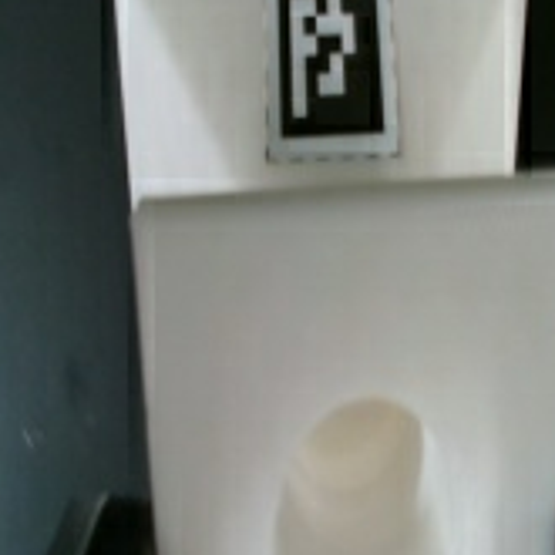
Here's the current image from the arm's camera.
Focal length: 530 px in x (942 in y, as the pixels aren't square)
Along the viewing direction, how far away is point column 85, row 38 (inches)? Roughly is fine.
approx. 5 in
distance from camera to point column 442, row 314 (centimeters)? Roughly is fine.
approx. 7 cm
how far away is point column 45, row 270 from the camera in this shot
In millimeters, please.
approx. 133 mm
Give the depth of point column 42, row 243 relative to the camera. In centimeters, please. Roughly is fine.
approx. 13 cm
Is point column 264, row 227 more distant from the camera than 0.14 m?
no
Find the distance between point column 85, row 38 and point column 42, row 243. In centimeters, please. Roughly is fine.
approx. 3 cm
